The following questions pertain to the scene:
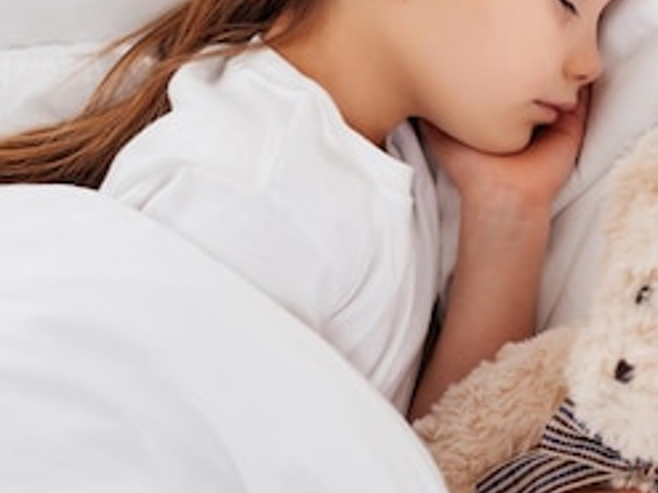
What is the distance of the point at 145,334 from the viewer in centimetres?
81

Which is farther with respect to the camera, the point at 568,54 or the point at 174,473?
the point at 568,54

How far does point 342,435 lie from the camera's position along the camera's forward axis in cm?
79

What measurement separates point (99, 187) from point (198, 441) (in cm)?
32

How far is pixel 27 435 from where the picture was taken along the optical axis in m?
0.80

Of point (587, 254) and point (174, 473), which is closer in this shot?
point (174, 473)

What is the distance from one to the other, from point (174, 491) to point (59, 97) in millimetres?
457

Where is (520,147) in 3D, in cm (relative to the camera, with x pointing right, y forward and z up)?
(15, 104, 8)

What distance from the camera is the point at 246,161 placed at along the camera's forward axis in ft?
3.08

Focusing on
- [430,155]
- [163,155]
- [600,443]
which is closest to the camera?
[600,443]

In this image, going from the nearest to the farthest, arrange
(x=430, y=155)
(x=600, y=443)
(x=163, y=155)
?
(x=600, y=443) < (x=163, y=155) < (x=430, y=155)

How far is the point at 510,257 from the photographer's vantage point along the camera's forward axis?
3.35 ft

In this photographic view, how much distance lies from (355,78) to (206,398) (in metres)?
0.35

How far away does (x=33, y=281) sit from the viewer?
841mm

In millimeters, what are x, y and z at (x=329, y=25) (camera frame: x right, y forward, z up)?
(0, 1068, 174)

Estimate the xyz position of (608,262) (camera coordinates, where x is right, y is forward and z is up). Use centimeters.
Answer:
(16, 78, -1)

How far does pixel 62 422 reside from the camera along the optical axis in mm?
800

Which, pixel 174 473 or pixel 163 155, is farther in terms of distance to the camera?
pixel 163 155

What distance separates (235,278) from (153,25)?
13.6 inches

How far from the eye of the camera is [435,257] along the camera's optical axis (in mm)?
1086

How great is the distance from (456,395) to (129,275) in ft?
0.80

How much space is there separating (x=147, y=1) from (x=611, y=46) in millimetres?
384

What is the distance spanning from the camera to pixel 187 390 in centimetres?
80
